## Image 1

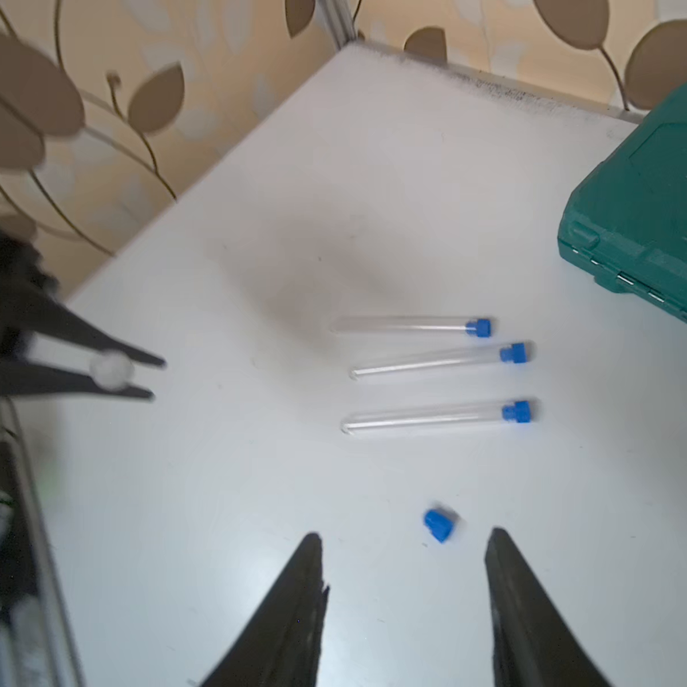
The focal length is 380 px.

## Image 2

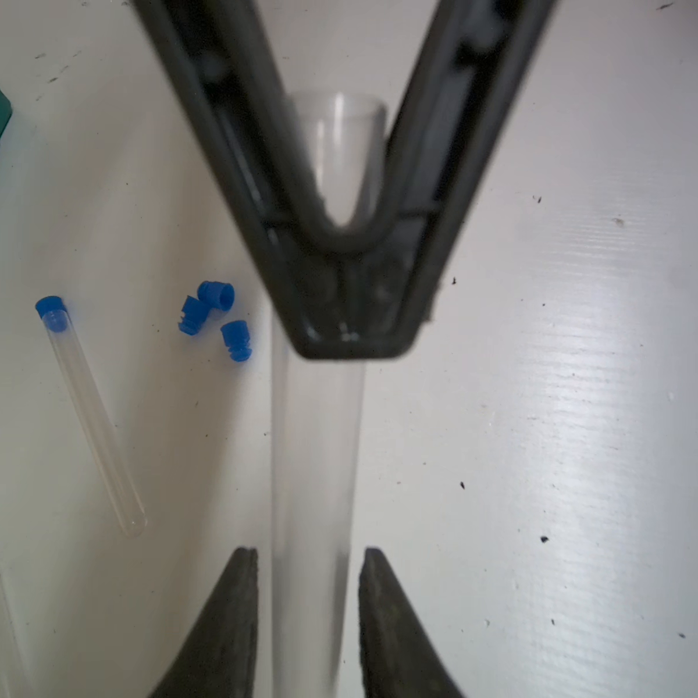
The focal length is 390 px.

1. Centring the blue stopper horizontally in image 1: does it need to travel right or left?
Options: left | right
left
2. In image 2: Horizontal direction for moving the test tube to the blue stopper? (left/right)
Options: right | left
right
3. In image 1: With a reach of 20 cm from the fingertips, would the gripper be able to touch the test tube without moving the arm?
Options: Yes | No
No
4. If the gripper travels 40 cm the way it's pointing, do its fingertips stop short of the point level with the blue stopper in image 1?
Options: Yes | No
No
